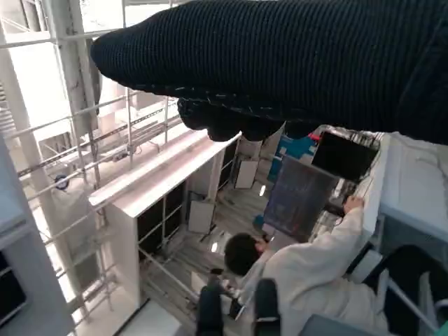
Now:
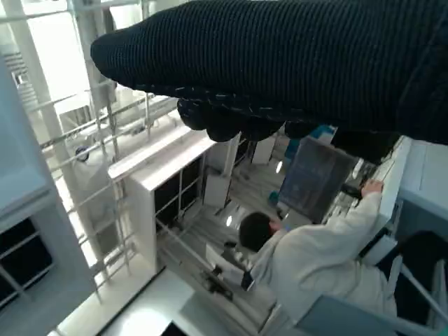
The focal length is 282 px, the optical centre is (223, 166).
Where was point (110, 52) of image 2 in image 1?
on the gripper
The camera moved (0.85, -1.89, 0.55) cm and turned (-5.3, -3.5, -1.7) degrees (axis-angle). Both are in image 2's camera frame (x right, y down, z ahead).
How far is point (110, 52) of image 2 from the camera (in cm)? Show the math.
Same point in image 1: it moves with the camera, so can't triangulate
Depth by eye ≈ 8.2 cm
